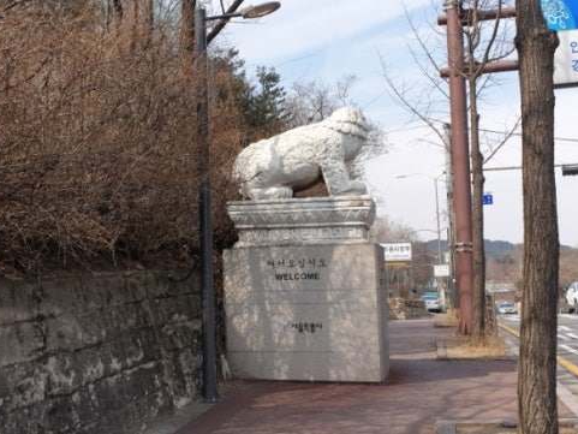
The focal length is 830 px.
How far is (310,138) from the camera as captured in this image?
11.1 m

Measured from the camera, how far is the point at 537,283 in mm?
6447

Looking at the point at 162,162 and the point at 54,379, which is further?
the point at 162,162

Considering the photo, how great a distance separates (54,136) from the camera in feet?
19.9

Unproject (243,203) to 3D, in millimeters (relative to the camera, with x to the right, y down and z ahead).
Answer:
(-605, -175, 10991)

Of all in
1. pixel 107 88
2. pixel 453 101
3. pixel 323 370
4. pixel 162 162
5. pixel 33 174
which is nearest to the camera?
pixel 33 174

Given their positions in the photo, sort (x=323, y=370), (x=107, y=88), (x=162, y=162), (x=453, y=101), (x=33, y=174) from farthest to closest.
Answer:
(x=453, y=101)
(x=323, y=370)
(x=162, y=162)
(x=107, y=88)
(x=33, y=174)

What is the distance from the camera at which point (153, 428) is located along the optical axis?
26.0ft

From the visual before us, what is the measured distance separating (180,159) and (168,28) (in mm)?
2162

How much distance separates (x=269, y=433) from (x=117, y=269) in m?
2.24

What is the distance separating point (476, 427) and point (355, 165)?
1560cm

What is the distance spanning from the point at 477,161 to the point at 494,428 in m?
10.5

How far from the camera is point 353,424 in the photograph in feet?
26.4

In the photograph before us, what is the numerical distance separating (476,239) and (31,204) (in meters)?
12.6

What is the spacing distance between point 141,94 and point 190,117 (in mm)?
1347

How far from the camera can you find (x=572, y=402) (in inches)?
381

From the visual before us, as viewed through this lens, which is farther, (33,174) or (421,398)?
(421,398)

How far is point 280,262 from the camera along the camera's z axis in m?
10.9

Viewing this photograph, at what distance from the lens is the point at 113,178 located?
7.20 metres

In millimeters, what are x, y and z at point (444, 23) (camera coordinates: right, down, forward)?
(3508, -4392, 19132)

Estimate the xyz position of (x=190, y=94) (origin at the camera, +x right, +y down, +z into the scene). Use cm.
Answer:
(-106, -132, 894)

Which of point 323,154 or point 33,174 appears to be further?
point 323,154

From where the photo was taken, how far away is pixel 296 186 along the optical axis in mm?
11416
